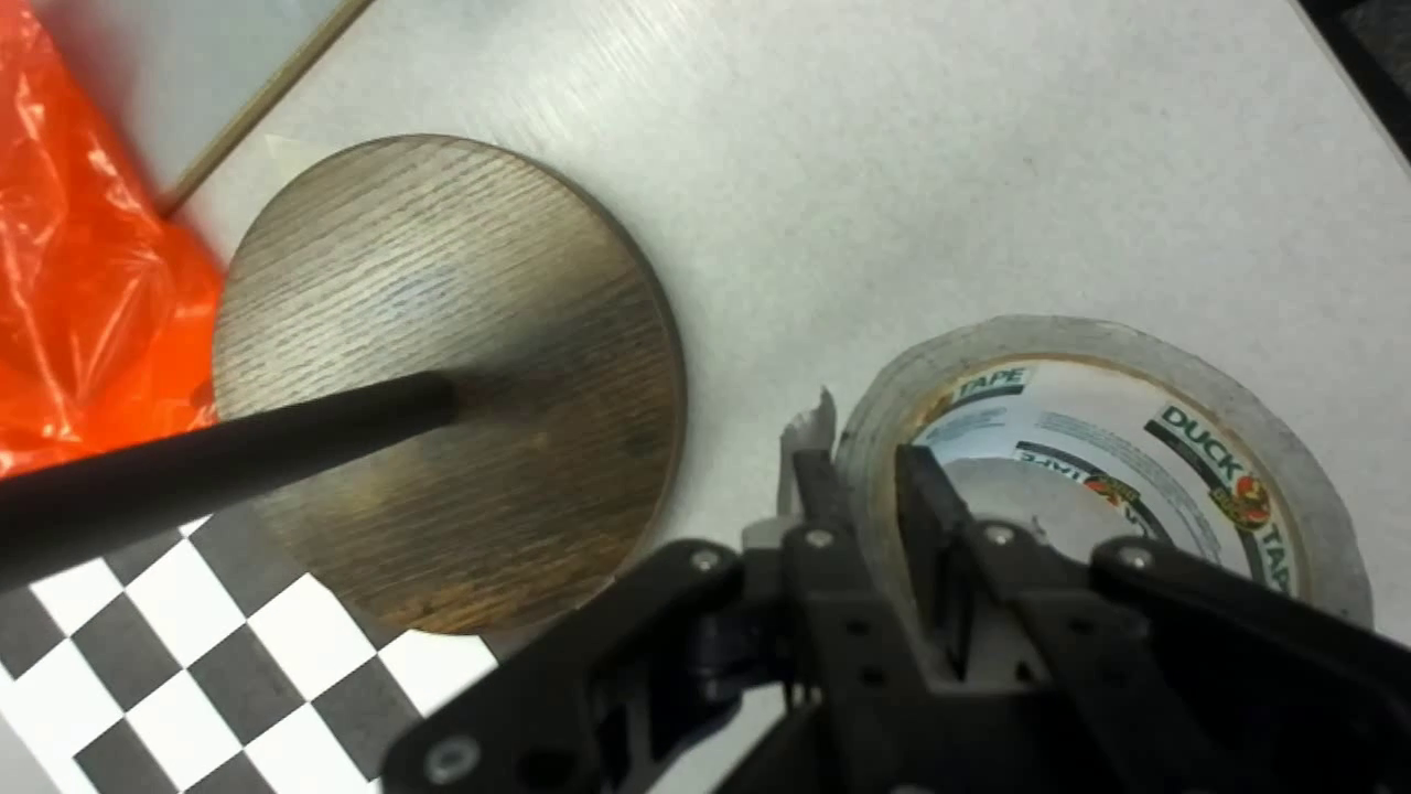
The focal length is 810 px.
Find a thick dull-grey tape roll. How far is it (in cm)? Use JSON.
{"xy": [1065, 395], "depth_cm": 18.6}
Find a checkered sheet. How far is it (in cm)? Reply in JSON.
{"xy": [198, 679], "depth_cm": 33.3}
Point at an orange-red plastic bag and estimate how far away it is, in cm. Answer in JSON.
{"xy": [110, 277], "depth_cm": 28.7}
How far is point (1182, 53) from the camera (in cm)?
21.6
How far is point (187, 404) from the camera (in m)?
0.300
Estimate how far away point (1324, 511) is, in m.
0.161
